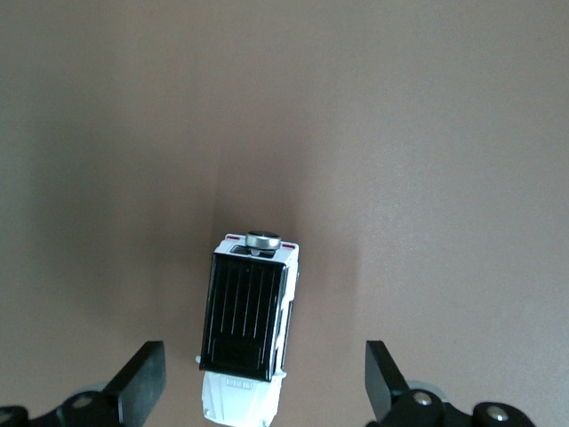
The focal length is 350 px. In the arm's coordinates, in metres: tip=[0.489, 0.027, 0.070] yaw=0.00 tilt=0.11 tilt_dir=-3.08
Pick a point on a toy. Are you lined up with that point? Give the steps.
Toy: at (253, 277)
Spot straight below the gripper: (274, 321)
Gap right in the picture: about -0.012 m
Gap up in the picture: about 0.025 m
Picture right, in the arm's axes = (cos(yaw), sin(yaw)) = (cos(0.00), sin(0.00)) = (1.000, 0.000)
Picture up, in the arm's axes = (-sin(yaw), cos(yaw)) = (0.000, 1.000)
Move = gap right * picture right + gap up * picture up = -0.012 * (1.000, 0.000) + 0.025 * (0.000, 1.000) = (-0.012, 0.025) m
New position = tip + move = (0.489, 0.027) + (-0.012, 0.025) = (0.477, 0.052) m
Length of the move = sqrt((-0.012)^2 + 0.025^2) = 0.028 m
Lined up (within 0.02 m)? 0.028 >= 0.02, so no
